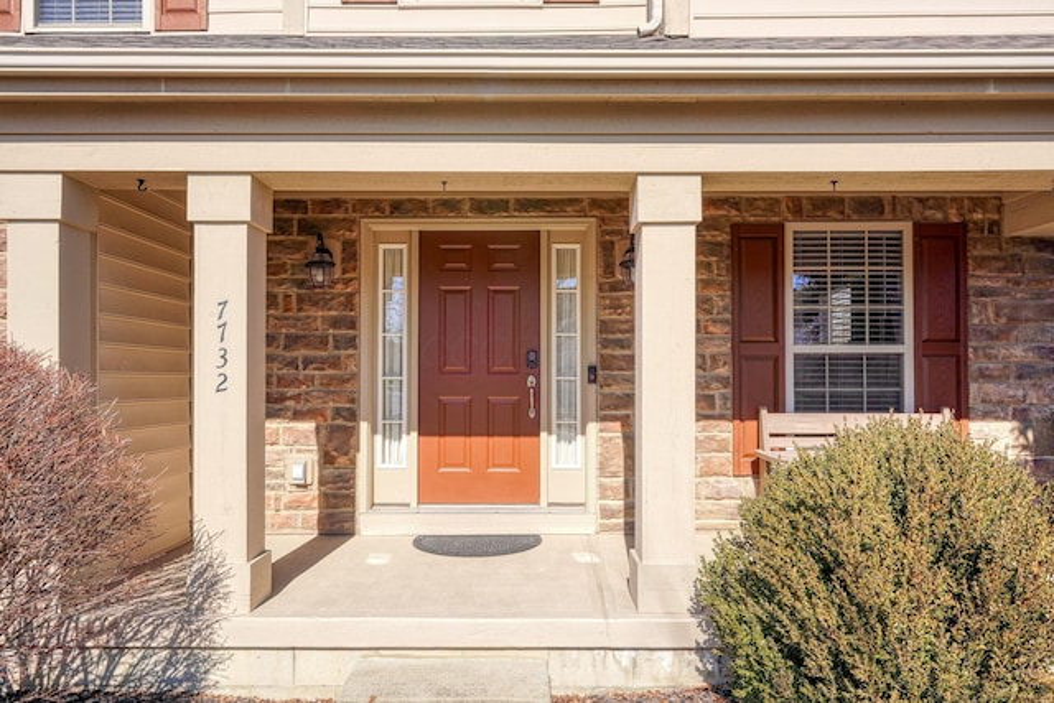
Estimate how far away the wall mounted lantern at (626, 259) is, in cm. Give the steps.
Edge pixels: (629, 233), (629, 284)
Physical span ≈ 36.7 cm
Span in the image = 284 - 233 = 51 px
Focal length ≈ 680 px
Depth = focal length * physical span / span in the image = 680 * 36.7 / 51 = 489.3 cm
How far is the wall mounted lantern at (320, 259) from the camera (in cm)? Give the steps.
Edge pixels: (324, 238), (309, 283)
Physical span ≈ 33.7 cm
Span in the image = sqrt((324 - 309)^2 + (283 - 238)^2) = 47 px
Depth = focal length * physical span / span in the image = 680 * 33.7 / 47 = 487.6 cm
